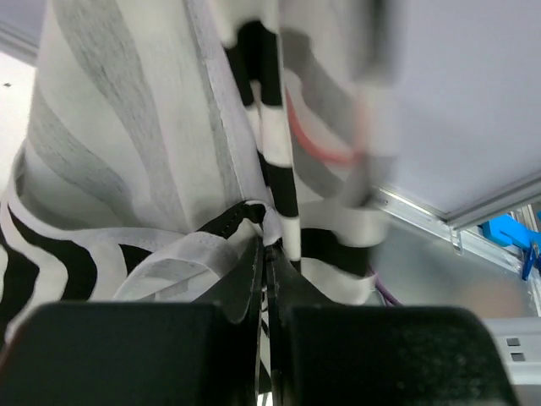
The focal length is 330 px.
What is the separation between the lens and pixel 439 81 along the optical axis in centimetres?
39.2

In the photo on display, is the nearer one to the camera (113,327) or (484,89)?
(113,327)

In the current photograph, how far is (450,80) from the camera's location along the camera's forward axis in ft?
1.273

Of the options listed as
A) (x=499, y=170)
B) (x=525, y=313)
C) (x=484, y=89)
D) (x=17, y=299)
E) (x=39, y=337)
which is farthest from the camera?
(x=525, y=313)

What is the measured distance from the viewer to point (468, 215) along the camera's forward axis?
58.4 centimetres

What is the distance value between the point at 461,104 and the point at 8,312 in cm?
52.4

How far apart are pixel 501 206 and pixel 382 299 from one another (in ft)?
0.869

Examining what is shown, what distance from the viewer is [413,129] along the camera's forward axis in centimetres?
46.4

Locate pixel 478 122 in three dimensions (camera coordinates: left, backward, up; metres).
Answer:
(-0.271, -0.429, 0.110)

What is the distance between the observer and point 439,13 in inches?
13.04

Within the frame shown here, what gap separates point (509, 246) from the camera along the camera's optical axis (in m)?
0.669

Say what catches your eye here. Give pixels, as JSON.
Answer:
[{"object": "striped cloth", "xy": [126, 151]}]

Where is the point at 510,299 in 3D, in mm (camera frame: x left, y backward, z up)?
(-440, -602, -172)

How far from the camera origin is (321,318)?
0.033 m

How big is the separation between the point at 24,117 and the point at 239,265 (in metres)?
0.381

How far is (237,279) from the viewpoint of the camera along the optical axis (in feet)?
0.316

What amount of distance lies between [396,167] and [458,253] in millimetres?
209

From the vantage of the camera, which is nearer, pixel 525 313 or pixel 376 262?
pixel 376 262
